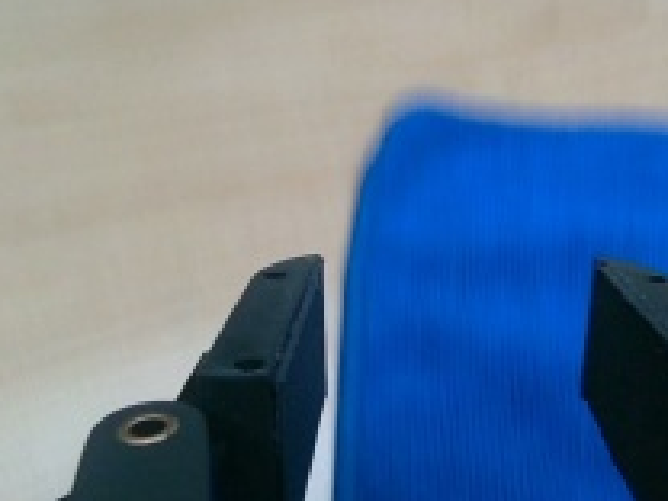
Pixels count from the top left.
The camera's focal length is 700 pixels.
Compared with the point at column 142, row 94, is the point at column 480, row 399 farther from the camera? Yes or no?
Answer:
no
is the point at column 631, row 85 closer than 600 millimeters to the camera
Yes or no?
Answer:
yes
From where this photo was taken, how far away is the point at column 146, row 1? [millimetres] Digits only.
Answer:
301
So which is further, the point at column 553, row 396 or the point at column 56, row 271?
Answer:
point at column 56, row 271
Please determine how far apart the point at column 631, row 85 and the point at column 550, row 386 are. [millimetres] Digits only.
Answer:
137
